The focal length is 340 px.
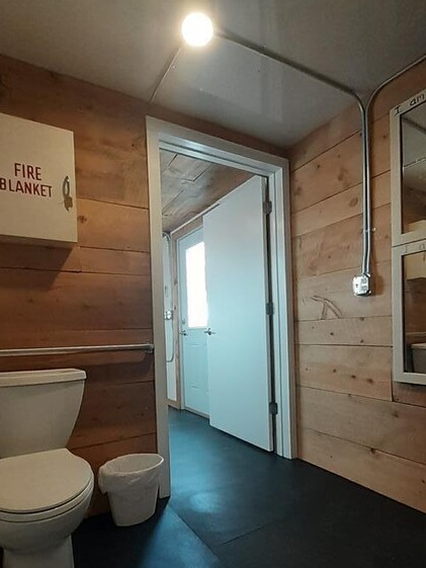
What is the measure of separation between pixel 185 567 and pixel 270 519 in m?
0.52

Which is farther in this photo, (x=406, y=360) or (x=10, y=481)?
(x=406, y=360)

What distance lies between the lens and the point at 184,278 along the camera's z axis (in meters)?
4.24

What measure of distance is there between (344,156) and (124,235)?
138 centimetres

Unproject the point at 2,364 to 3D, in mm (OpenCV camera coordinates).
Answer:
(-967, 382, 1513)

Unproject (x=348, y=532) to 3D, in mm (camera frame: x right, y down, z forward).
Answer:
(631, 1152, 1400)

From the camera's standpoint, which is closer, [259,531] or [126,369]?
[259,531]

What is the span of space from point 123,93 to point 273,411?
7.25 ft

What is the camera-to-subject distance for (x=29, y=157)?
5.30ft

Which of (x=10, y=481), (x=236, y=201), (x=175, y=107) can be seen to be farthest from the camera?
(x=236, y=201)

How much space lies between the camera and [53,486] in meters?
1.03

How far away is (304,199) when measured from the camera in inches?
96.5

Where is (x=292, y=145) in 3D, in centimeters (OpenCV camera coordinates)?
(56, -93, 259)

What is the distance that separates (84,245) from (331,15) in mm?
1480

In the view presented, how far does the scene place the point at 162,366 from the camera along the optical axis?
1.90 m

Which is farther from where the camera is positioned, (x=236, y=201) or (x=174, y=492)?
(x=236, y=201)

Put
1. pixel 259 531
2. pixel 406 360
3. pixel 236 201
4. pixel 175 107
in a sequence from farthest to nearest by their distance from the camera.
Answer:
pixel 236 201 > pixel 175 107 > pixel 406 360 > pixel 259 531

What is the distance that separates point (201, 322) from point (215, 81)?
7.89 ft

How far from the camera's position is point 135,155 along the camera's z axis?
2.04m

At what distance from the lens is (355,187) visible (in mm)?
2095

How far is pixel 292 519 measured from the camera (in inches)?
59.7

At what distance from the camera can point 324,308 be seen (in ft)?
7.26

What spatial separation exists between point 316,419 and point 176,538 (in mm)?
1185
